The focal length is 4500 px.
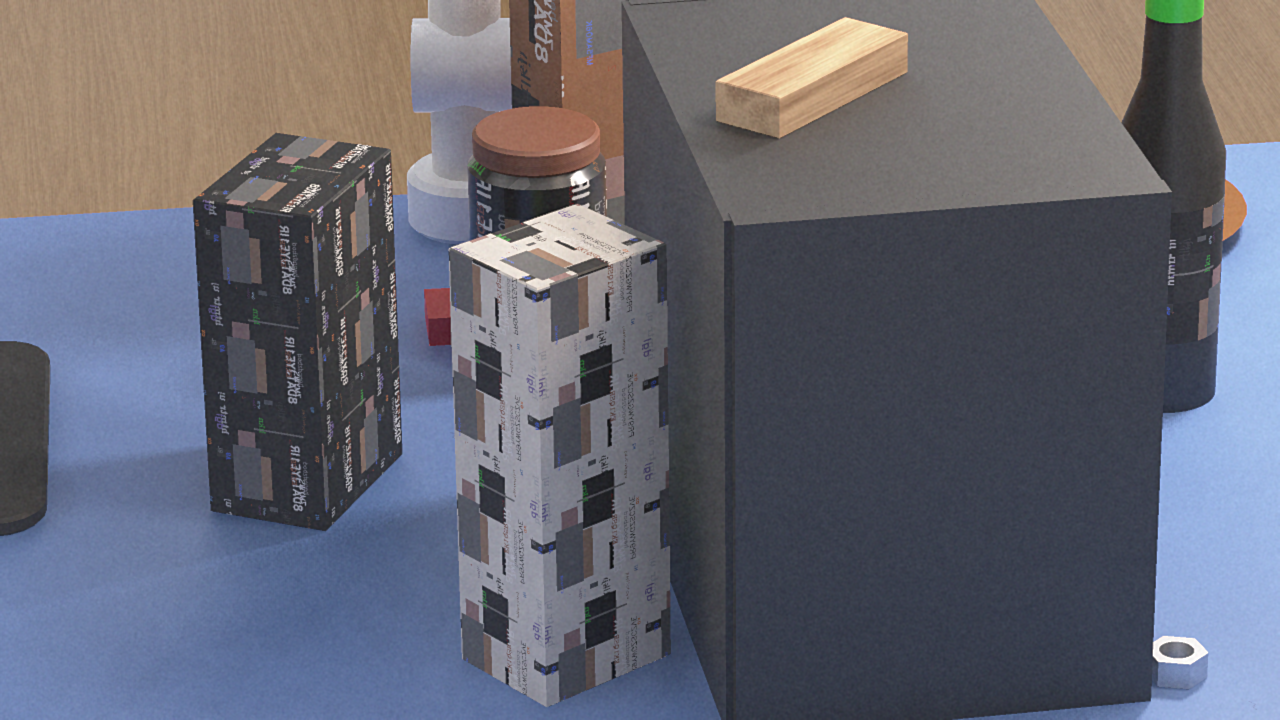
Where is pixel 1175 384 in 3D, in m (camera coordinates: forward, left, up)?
(2.371, -0.282, -0.013)

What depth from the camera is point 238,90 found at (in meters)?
4.87

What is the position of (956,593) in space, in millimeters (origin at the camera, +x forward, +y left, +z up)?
(2056, -145, -107)

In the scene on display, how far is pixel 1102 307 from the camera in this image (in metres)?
2.01

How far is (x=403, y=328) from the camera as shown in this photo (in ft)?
8.16

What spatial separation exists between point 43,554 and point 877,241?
50.7 cm

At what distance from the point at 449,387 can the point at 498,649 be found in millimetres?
328

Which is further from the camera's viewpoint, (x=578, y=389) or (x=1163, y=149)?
(x=1163, y=149)

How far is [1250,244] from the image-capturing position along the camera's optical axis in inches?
101.52

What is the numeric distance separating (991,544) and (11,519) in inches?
20.53

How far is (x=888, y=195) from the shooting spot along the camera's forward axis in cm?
199.1

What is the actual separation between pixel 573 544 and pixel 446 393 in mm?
350

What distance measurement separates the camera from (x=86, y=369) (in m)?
2.44

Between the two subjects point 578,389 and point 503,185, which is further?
point 503,185

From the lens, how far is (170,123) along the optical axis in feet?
15.70

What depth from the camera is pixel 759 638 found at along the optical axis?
2049mm

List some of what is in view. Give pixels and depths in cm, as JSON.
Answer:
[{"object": "block", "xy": [811, 77], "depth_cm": 206.5}]
